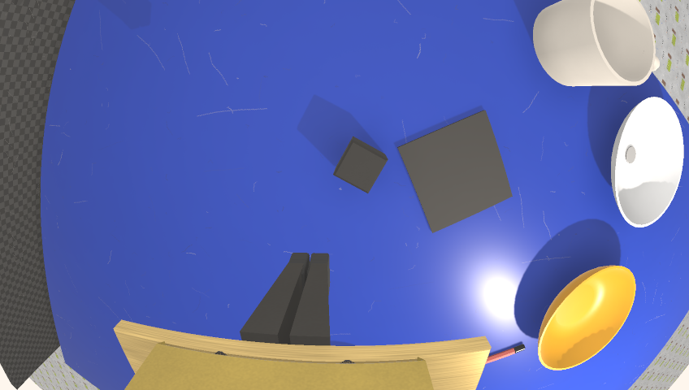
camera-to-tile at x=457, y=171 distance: 0.247 m
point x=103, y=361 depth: 0.362 m
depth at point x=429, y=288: 0.284 m
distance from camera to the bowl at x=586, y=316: 0.287 m
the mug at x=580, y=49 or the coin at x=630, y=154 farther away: the coin
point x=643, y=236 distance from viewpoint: 0.259 m
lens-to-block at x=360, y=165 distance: 0.223 m
